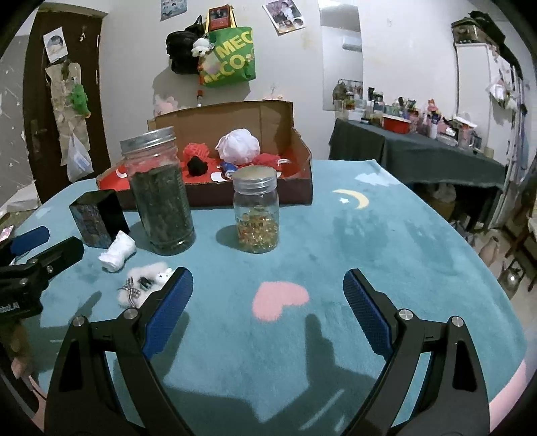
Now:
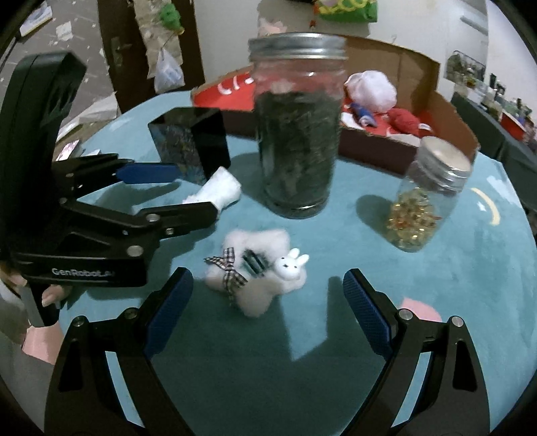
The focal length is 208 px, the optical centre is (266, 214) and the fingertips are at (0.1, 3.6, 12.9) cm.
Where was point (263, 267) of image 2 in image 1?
[150, 284]
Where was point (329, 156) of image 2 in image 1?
[179, 204]
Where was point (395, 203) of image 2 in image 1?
[239, 223]
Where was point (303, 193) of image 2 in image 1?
[171, 235]
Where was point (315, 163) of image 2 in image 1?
[170, 211]
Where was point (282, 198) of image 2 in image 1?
[159, 242]
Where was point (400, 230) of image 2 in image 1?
[246, 239]
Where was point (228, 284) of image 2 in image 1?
[130, 297]
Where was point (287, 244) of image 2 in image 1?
[164, 268]
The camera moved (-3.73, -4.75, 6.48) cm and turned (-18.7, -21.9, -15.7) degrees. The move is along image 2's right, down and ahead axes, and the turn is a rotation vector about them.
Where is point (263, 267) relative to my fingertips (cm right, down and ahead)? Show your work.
Same point in image 1: (150, 284)
Lens distortion: too large to triangulate
Estimated depth ≈ 12.0 cm
Right of the camera = (x − centre x) × depth ÷ focal length = (263 − 266) × 12.0 ÷ 208 = -0.2 cm
Down from the camera = (y − centre y) × depth ÷ focal length = (267 − 214) × 12.0 ÷ 208 = 3.1 cm
From the fingertips = (right, down, depth) − fingertips = (-0.2, 3.1, 12.0) − (0.1, 3.6, 12.9) = (-0.3, -0.5, -0.9) cm
If I closed now, would that point be between the fingertips? yes
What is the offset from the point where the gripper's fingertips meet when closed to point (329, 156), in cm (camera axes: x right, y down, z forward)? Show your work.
Same point in image 1: (179, 204)
Lens distortion: too large to triangulate
Estimated depth ≈ 12.5 cm
Right of the camera ≈ 4.0 cm
Down from the camera ≈ -3.7 cm
From the fingertips = (right, down, depth) − fingertips = (4.0, -3.7, 12.5) − (0.1, 3.6, 12.9) = (3.9, -7.3, -0.4) cm
If I closed now, would that point be between the fingertips? no
